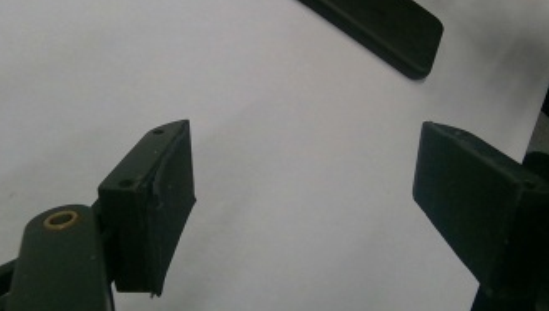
- Which one is more in the foreground, the spot at pixel (57, 190) or the spot at pixel (228, 110)?
- The spot at pixel (57, 190).
- Give me the range from the camera to the spot at pixel (64, 27). In centimeters, please.
- 17.4 cm.
- Can you tell if the spot at pixel (270, 19) is closer to the camera than the spot at pixel (27, 133)? Answer yes or no.
- No.
- What's the distance to the spot at pixel (188, 80) from the camera position? In centimeters, please.
- 18.7 cm.
- How far away does the spot at pixel (47, 155) sit from the point where this was shot? In centimeters, please.
- 14.7 cm.
- Next, the distance between the spot at pixel (57, 190) and the spot at pixel (64, 27). In centimeters, please.
- 8.6 cm.
